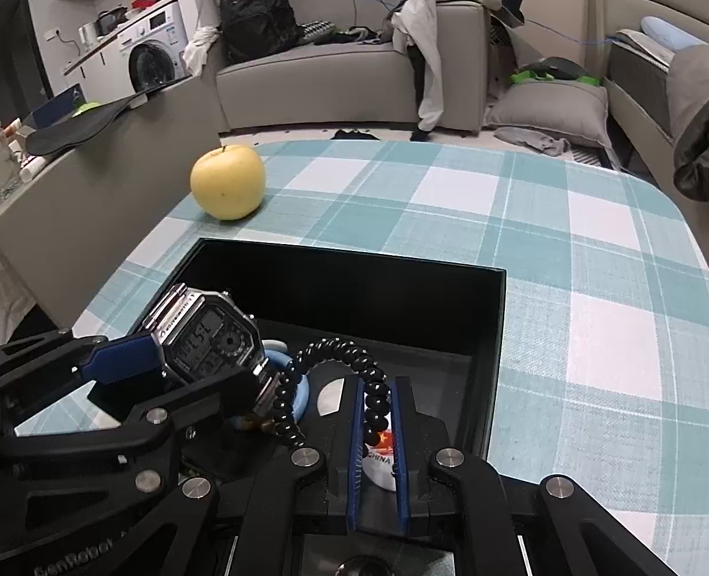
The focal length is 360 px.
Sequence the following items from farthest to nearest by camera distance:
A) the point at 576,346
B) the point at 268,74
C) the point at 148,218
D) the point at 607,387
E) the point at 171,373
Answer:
the point at 268,74 → the point at 148,218 → the point at 576,346 → the point at 607,387 → the point at 171,373

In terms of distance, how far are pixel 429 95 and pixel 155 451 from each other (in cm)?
124.1

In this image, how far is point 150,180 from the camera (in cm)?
39.4

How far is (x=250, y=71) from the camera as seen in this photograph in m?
1.270

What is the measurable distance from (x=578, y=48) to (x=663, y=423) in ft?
6.027

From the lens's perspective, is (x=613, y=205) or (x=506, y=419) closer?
(x=506, y=419)

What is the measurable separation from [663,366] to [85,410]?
42.1 centimetres

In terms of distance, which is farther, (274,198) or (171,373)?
(274,198)

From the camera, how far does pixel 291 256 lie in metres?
0.187

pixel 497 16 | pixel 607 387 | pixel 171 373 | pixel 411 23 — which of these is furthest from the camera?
pixel 497 16

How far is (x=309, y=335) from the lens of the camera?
0.228 m

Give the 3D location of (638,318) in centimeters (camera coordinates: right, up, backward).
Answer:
(20.2, -2.1, -19.4)

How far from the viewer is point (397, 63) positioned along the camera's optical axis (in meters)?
1.047

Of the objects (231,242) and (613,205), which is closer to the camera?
(231,242)

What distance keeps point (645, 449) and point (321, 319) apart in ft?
0.701

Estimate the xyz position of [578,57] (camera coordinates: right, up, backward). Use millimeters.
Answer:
(1059, 1133, -1201)

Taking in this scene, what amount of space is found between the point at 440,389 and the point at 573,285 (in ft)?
0.434

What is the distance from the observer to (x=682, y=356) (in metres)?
0.165

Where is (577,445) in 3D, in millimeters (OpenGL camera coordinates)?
(119, -85, -151)

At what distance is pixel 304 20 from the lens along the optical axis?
1.455m

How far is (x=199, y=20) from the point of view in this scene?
1.336 metres

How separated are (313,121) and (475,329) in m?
1.417

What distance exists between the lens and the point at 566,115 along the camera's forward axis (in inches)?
39.17
